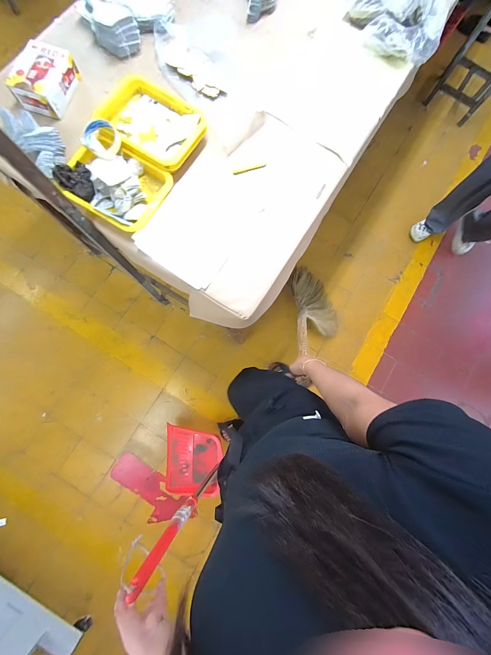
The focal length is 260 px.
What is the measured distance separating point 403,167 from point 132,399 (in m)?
2.076

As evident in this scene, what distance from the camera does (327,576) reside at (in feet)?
0.527

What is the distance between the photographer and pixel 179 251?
2.274ft

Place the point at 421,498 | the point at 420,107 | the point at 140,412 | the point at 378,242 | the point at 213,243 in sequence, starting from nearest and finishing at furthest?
the point at 421,498 < the point at 213,243 < the point at 140,412 < the point at 378,242 < the point at 420,107

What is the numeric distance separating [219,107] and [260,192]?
29.5 cm

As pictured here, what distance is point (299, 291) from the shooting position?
142.9 centimetres

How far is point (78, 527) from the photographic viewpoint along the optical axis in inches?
49.25

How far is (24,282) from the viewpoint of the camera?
4.635 ft

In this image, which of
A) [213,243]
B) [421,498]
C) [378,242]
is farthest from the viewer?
[378,242]

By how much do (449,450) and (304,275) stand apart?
53.63 inches

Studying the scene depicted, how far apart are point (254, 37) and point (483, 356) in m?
1.791

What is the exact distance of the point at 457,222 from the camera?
1.446 meters

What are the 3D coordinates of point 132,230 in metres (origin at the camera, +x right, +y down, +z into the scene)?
(-0.288, -0.249, 0.678)

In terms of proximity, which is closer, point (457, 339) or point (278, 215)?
point (278, 215)

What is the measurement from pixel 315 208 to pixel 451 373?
1300 mm

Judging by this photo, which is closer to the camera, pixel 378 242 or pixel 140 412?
pixel 140 412

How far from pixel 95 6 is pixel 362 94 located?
814mm

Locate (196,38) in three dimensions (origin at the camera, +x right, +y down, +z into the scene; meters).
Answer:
(-0.147, -0.866, 0.785)

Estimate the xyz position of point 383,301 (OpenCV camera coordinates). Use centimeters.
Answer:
(78.4, -15.2, 149.2)

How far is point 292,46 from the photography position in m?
0.828

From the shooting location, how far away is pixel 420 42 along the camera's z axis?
78.3cm

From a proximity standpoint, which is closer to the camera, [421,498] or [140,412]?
[421,498]

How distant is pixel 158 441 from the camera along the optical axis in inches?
52.95
